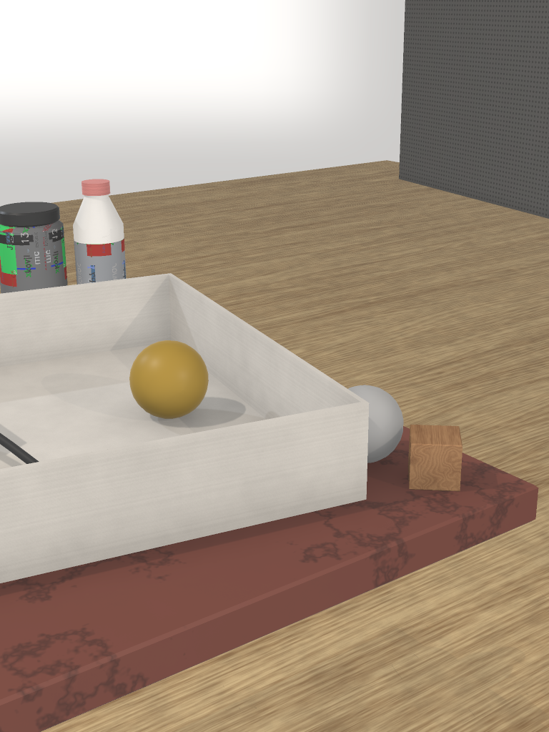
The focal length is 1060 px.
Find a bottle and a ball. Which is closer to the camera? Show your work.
Bottle: at (98, 236), depth: about 112.5 cm
Ball: at (169, 379), depth: about 86.3 cm
Compare the depths: 86.3 < 112.5
Closer to the camera: ball
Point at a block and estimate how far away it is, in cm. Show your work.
Position in the image: (434, 457)
Edges: (433, 490), (436, 425)
Size in pixels = sqrt((436 - 433)^2 + (490 - 425)^2) = 65 px
Physical size: about 5.0 cm
Distance = focal length * physical size / size in pixels = 1060 * 5.0 / 65 = 81.5 cm
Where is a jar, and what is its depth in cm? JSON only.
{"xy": [31, 247], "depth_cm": 111.8}
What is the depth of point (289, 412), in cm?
85.4
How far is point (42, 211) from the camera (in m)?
1.12
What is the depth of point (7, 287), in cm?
113.9
